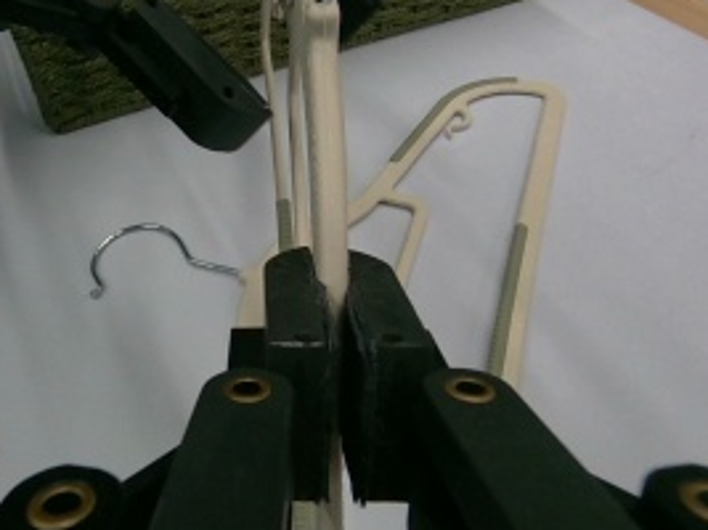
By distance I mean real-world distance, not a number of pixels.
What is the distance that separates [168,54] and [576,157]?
10.90 inches

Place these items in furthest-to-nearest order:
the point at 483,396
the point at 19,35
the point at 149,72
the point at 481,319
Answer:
the point at 19,35, the point at 481,319, the point at 149,72, the point at 483,396

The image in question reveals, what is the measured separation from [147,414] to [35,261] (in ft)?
0.359

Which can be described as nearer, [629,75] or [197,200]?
[197,200]

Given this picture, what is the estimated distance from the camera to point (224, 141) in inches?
5.46

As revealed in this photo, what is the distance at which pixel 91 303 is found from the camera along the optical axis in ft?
0.847

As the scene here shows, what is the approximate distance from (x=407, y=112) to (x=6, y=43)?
306mm

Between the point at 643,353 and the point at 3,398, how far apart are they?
10.66 inches

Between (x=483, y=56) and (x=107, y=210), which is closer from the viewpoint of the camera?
(x=107, y=210)

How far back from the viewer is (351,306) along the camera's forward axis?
92 millimetres

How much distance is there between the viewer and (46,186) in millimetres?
306

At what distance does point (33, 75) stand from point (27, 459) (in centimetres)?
21.9

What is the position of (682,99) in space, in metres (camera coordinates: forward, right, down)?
(0.385, 0.200, -0.103)

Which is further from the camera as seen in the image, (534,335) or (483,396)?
(534,335)

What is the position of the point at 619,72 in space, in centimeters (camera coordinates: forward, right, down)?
(40.2, 17.1, -12.6)

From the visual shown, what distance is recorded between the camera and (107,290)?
26.4 cm

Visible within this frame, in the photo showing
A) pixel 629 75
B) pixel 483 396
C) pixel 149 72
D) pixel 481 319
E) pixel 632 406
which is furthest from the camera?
pixel 629 75

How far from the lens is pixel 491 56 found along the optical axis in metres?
0.410

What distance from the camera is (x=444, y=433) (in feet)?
0.224

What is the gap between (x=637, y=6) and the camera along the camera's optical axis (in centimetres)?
46.2

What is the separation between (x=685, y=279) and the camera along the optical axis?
0.291m

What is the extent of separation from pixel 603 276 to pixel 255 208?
0.567 feet

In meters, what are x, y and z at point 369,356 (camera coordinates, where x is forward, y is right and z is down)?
(0.080, 0.002, 0.012)
